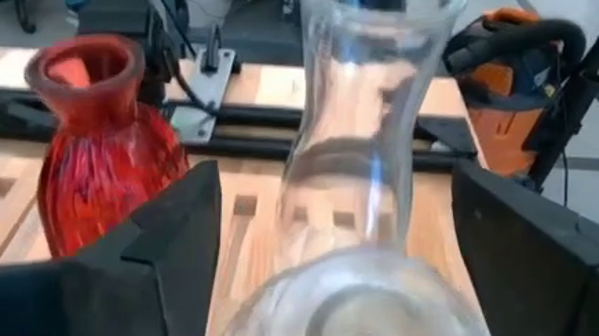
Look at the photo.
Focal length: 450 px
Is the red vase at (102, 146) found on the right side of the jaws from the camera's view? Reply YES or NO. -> NO
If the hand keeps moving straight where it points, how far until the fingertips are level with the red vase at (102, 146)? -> 4.5 cm
